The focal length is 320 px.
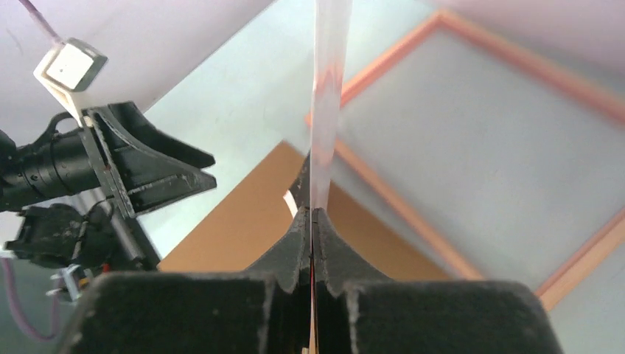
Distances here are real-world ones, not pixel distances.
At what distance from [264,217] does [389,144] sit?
241 millimetres

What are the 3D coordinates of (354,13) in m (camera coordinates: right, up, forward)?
(0.084, 0.352, 0.682)

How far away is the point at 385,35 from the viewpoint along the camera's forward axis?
2.077 ft

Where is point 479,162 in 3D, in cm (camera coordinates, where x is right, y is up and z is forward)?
(24.8, 2.2, 47.9)

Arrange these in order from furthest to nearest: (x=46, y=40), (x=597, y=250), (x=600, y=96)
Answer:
(x=46, y=40)
(x=600, y=96)
(x=597, y=250)

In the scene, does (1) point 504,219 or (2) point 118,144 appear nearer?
(2) point 118,144

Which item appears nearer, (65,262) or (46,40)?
(65,262)

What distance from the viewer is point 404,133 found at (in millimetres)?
531

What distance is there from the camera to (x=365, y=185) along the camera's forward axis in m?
0.506

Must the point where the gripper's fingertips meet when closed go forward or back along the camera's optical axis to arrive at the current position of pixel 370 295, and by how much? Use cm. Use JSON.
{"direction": "back", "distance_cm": 11.7}

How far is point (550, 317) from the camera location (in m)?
0.375

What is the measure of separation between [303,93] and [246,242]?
0.303 meters

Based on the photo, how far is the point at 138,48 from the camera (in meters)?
0.691

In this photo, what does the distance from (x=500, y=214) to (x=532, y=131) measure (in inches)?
5.73

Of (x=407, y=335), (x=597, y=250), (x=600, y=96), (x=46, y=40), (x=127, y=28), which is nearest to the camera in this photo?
(x=407, y=335)

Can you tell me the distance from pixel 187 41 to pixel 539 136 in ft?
2.445

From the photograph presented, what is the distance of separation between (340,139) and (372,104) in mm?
89

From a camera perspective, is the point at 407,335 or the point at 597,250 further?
the point at 597,250

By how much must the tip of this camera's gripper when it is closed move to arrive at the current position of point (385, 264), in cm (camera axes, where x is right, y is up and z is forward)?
(10.0, -10.6, 29.7)

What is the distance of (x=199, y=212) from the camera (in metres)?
0.562

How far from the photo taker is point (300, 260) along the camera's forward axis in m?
0.086

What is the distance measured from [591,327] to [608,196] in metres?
0.172

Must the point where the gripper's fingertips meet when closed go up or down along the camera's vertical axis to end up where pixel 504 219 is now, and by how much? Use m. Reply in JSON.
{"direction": "down", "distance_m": 0.042}

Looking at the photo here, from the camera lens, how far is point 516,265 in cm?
40.9

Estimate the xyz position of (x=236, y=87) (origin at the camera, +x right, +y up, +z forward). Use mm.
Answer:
(-167, 191, 676)

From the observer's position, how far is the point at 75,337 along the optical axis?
0.097ft

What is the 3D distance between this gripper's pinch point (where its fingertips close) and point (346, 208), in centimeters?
35.1
